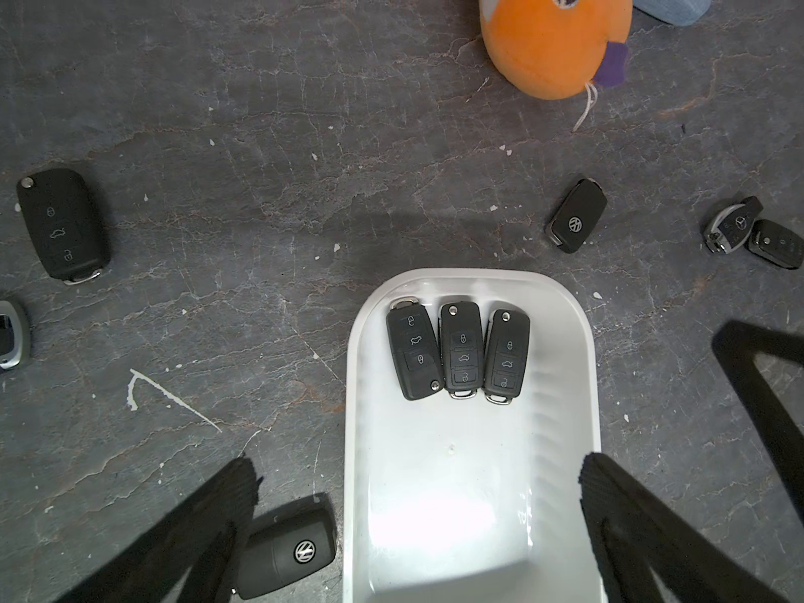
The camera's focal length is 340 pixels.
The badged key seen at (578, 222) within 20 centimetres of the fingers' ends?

No

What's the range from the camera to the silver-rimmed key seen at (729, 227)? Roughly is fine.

33 centimetres

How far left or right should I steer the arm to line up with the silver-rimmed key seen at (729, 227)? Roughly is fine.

31 centimetres to the right

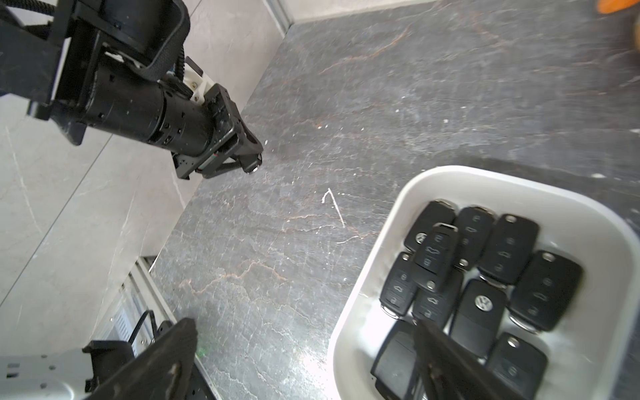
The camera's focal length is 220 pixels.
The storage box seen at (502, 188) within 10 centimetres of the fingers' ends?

No

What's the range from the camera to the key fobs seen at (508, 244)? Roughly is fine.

22 centimetres

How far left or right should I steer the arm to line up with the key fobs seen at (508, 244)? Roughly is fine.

20 centimetres to the right

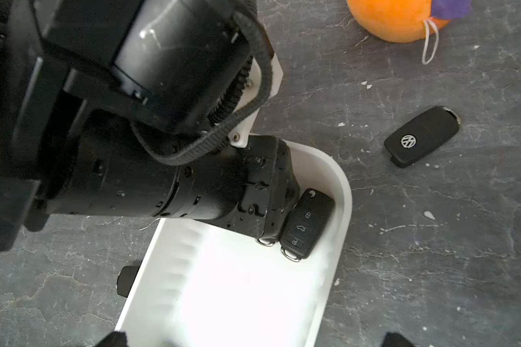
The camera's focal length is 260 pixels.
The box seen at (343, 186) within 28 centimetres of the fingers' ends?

Yes

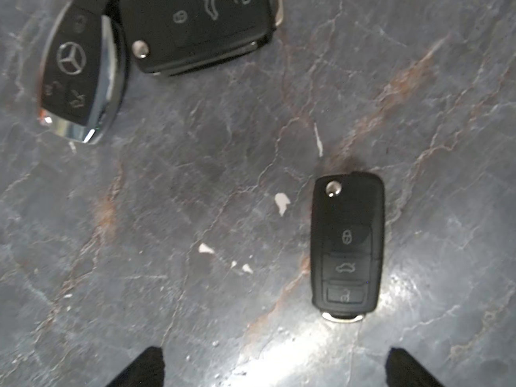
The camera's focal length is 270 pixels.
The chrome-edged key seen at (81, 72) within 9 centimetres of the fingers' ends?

No

